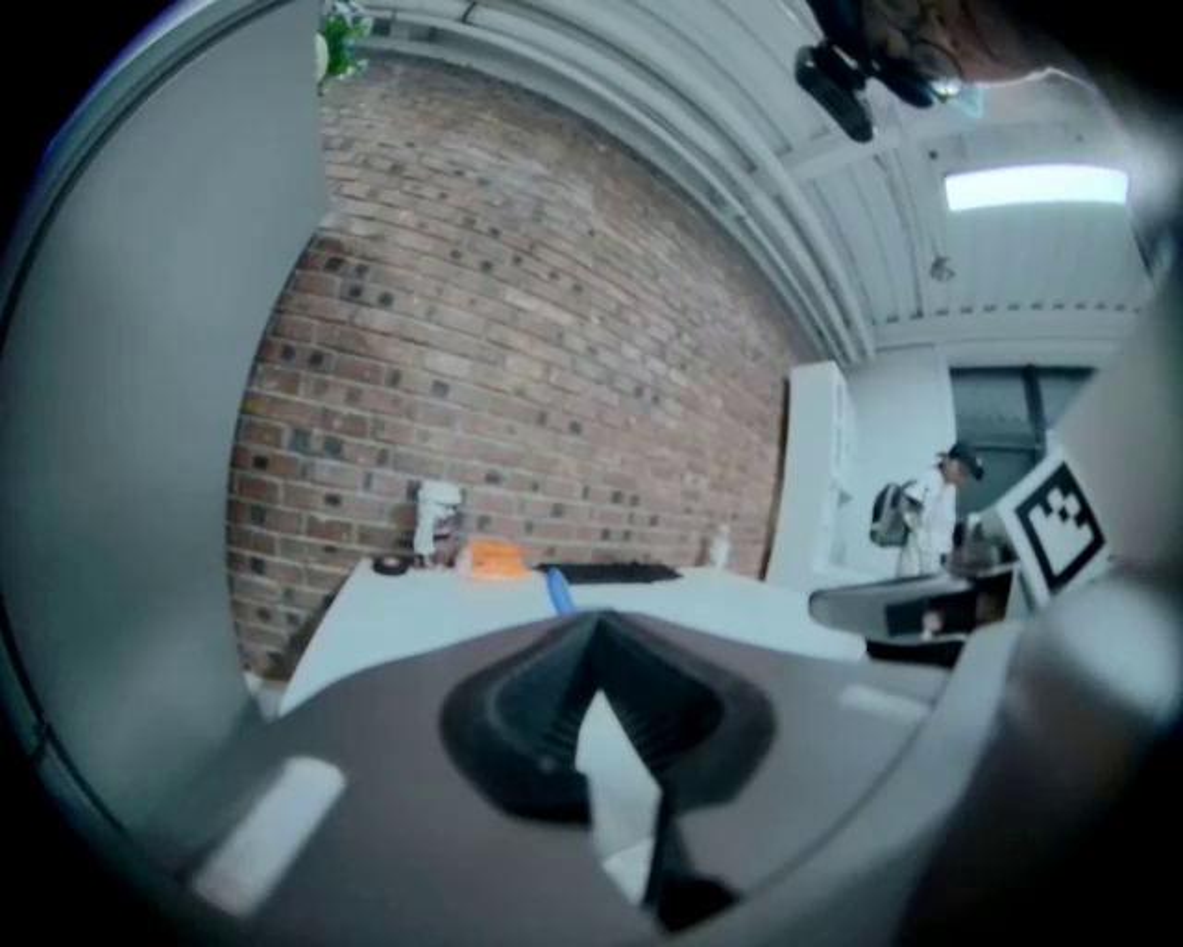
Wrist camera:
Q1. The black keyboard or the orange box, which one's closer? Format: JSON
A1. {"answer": "orange box"}

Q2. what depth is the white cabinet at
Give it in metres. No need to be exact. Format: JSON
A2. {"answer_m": 1.21}

